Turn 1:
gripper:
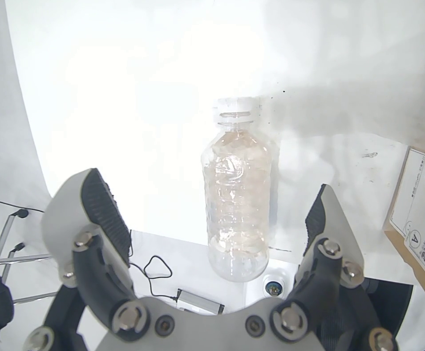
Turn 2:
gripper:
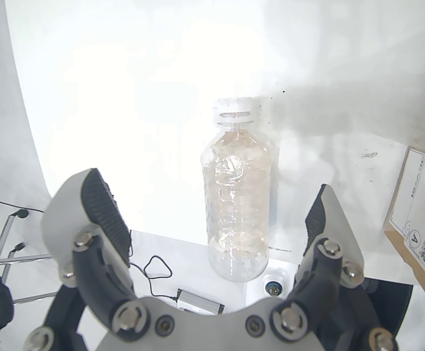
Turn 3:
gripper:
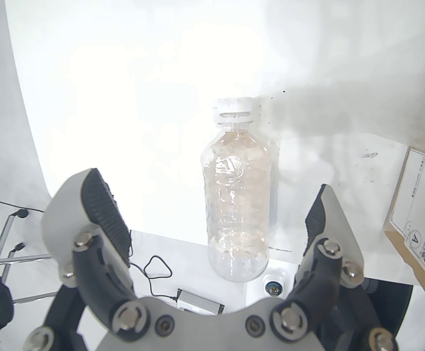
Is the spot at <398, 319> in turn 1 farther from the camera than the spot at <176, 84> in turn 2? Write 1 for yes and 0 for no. 1
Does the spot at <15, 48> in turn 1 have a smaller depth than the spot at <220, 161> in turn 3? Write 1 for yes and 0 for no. 0
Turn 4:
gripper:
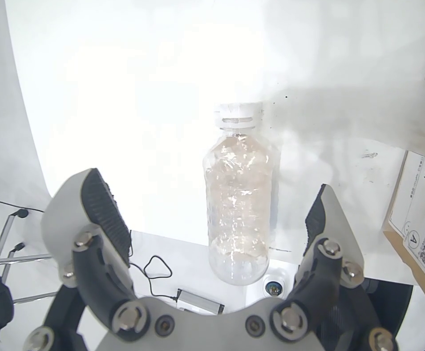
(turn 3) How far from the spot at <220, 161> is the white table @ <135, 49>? 15.0cm
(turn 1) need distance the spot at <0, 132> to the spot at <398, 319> 202.8cm
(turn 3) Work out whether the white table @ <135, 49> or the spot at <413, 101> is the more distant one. the white table @ <135, 49>
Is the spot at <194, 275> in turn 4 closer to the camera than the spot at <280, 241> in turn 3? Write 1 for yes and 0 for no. 0
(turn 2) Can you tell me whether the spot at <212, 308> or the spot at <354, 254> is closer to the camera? the spot at <354, 254>
